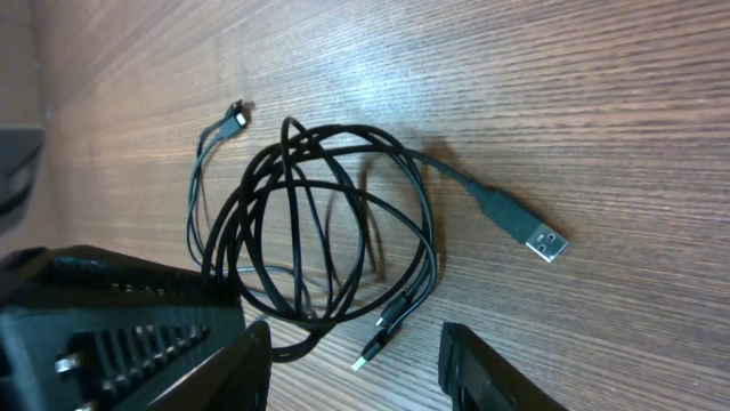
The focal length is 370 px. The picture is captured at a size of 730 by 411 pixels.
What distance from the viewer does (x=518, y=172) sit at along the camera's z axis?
0.17m

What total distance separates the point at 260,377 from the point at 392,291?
5.32 inches

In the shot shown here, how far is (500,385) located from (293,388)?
0.27 m

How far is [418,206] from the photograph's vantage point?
20.4cm

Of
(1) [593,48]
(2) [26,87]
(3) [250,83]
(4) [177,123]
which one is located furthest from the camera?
(2) [26,87]

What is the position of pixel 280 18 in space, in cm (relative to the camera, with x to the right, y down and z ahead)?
(-5.7, -13.0, 25.7)

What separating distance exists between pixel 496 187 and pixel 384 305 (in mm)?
98

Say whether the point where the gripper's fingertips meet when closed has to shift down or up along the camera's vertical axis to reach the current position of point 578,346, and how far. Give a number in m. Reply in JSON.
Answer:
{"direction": "down", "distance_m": 0.027}

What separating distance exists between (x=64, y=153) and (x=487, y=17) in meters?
0.74

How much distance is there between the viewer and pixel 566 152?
155 millimetres

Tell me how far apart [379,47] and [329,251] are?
132mm

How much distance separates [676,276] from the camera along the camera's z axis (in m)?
0.14

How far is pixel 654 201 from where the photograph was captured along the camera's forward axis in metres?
0.14

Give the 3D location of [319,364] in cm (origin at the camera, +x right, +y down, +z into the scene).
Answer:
(-3.0, 11.7, 27.1)

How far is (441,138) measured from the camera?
0.19 m

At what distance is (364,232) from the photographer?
227 millimetres

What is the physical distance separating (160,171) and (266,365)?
1.238 ft

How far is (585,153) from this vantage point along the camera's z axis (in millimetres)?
151

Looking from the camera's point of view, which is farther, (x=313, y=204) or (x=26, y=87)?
(x=26, y=87)

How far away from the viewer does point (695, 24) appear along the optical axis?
0.13 metres

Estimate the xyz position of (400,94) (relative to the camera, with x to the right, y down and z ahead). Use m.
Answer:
(0.022, -0.060, 0.202)

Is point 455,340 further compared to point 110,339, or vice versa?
point 110,339

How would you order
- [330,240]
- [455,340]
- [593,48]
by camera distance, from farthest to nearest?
1. [330,240]
2. [593,48]
3. [455,340]

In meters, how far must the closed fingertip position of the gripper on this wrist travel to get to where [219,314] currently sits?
0.09

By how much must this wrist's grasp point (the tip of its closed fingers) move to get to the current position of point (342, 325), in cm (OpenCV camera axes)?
(-1.2, 4.7, 15.6)

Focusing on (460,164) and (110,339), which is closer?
(110,339)

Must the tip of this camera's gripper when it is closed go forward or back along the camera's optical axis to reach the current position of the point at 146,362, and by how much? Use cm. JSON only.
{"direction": "forward", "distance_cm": 4.7}
